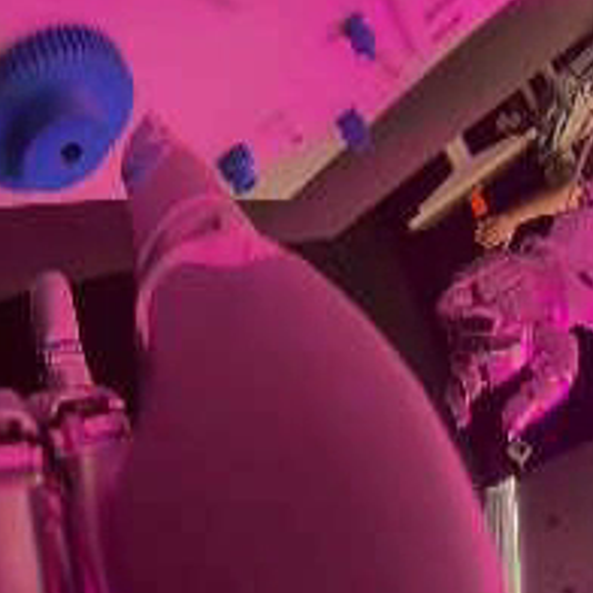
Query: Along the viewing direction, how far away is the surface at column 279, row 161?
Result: about 12.8 in
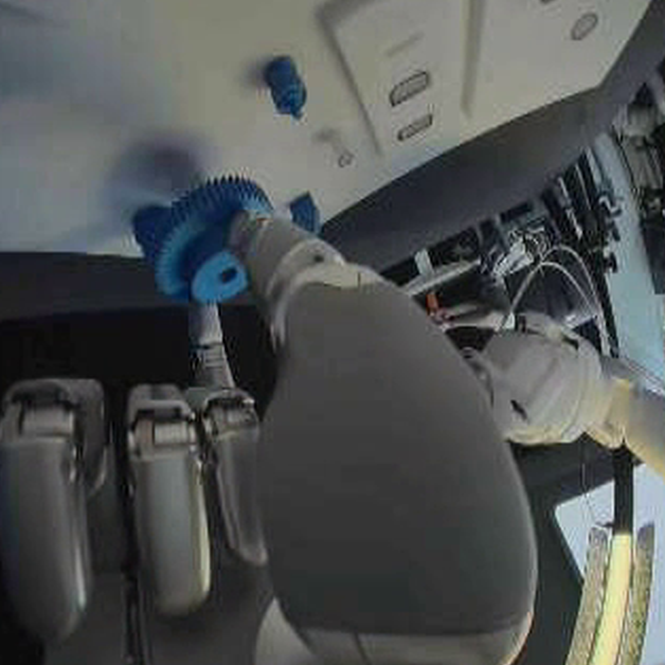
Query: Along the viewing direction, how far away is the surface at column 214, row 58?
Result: about 3.2 in
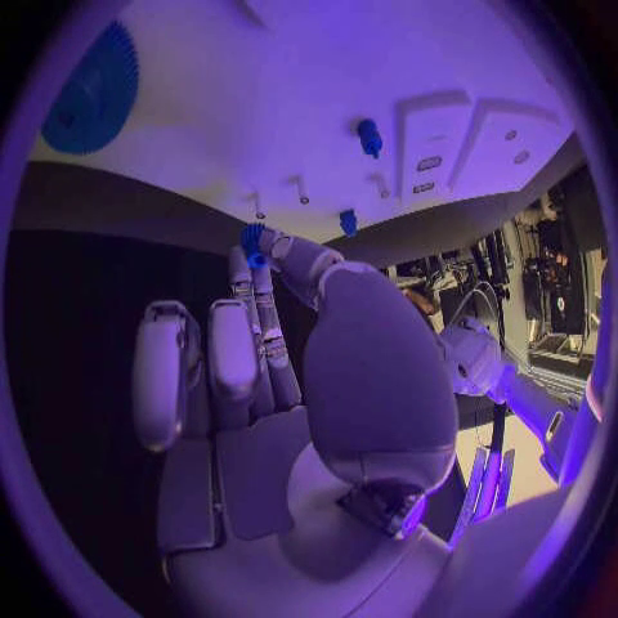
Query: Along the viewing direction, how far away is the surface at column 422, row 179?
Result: about 5.1 in
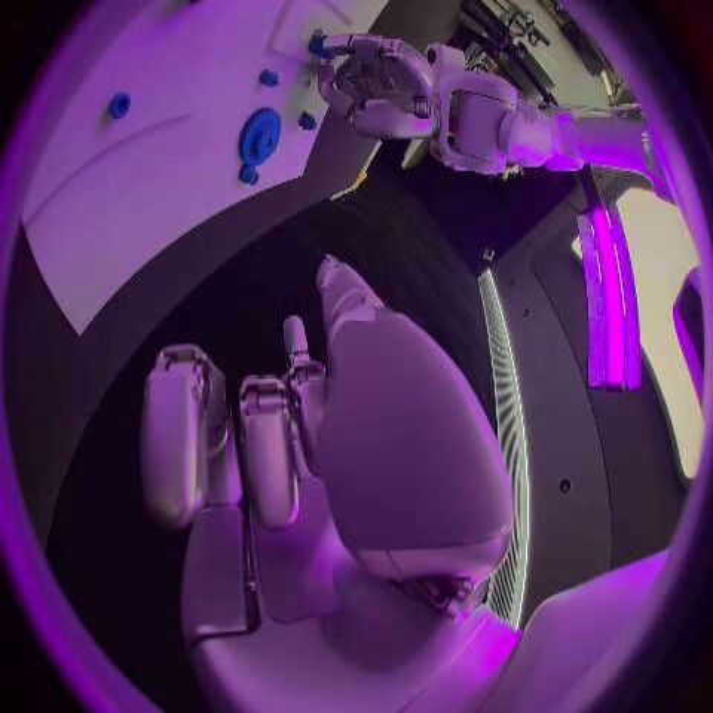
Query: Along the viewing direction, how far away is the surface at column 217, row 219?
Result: about 8.4 in
